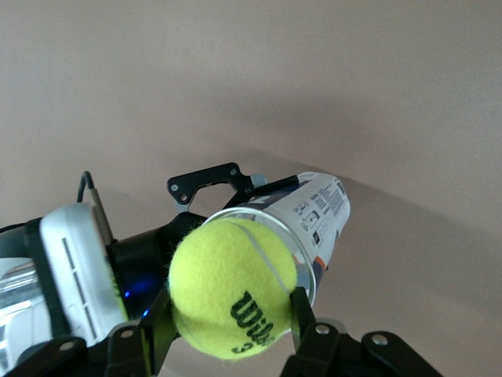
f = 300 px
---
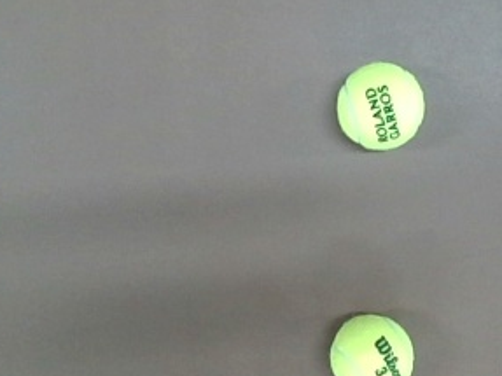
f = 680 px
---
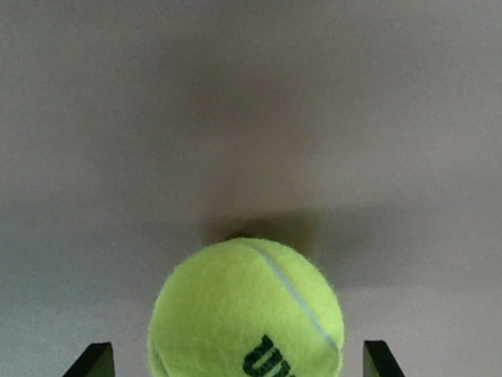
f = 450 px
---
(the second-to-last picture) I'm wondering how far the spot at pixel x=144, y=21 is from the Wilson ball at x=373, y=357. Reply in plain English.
The distance separating the Wilson ball at x=373, y=357 and the spot at pixel x=144, y=21 is roughly 328 mm.

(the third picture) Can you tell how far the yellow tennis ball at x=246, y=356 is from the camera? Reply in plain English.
The distance from the camera to the yellow tennis ball at x=246, y=356 comes out to 125 mm.

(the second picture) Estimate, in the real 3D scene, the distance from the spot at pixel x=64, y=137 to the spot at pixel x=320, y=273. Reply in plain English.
The spot at pixel x=64, y=137 and the spot at pixel x=320, y=273 sit about 245 mm from each other.

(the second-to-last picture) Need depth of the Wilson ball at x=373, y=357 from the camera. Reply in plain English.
Along the camera's viewing axis, the Wilson ball at x=373, y=357 is 516 mm out.

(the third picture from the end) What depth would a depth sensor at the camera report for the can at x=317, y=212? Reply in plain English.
The distance from the camera to the can at x=317, y=212 is 199 mm.

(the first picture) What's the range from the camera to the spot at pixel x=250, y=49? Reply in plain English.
The camera is separated from the spot at pixel x=250, y=49 by 354 mm.

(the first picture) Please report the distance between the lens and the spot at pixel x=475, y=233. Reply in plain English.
From the look of it, the spot at pixel x=475, y=233 is 293 mm from the camera.

